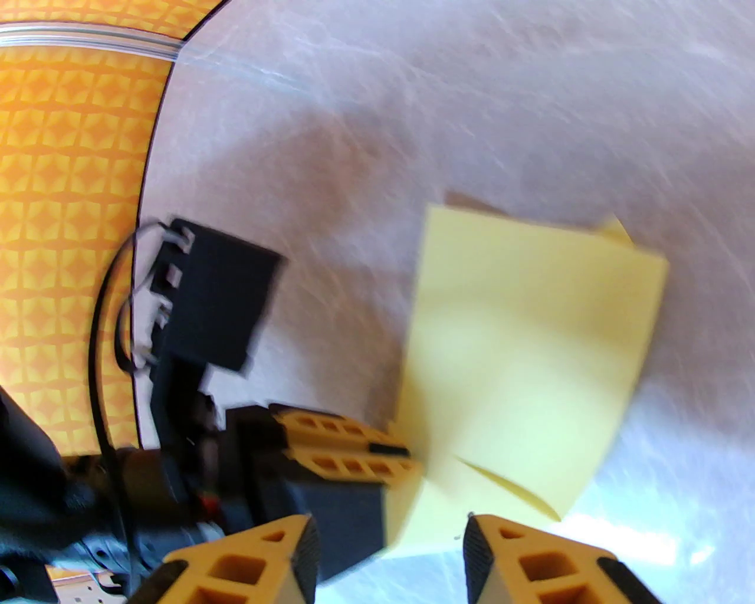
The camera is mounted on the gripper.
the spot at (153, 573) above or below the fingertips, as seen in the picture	below
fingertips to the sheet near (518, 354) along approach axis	6.8cm
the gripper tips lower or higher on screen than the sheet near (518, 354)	lower
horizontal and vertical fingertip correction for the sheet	5.1cm to the right, 0.6cm up
